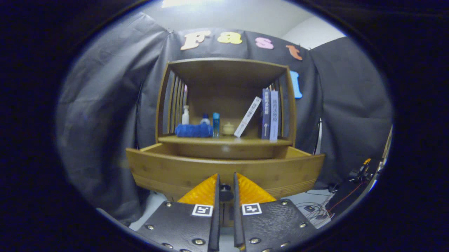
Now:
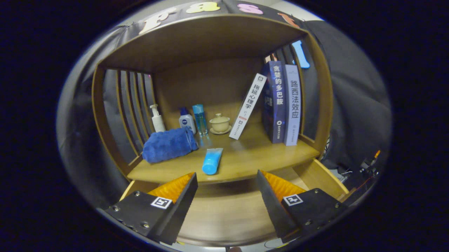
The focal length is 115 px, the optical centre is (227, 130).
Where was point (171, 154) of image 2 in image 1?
[195, 133]
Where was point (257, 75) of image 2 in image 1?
[256, 97]
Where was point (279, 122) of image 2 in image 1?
[265, 124]
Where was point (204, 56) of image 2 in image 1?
[227, 83]
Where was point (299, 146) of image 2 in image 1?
[278, 140]
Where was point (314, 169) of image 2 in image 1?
[290, 153]
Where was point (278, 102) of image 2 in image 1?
[265, 112]
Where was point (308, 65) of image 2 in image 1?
[300, 95]
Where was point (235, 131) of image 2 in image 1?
[238, 131]
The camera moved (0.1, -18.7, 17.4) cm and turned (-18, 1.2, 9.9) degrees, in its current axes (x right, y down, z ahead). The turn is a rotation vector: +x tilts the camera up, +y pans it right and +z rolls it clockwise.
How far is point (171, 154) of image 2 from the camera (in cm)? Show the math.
In image 1: (195, 133)
Lens distortion: too large to triangulate
Depth by eye: about 29.2 cm
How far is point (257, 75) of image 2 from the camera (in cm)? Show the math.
In image 1: (256, 97)
Lens distortion: too large to triangulate
Depth by eye: about 28.9 cm
